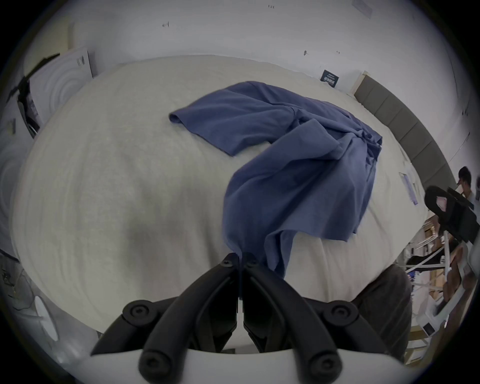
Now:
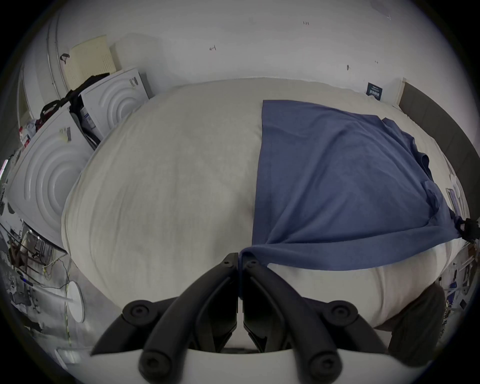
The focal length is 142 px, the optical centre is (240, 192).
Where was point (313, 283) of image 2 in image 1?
hidden
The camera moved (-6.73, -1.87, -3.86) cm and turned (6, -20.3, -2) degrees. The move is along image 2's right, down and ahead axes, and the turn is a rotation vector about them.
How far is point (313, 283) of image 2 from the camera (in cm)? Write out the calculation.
In image 1: hidden, so can't triangulate
Estimated depth ≈ 14.0 cm
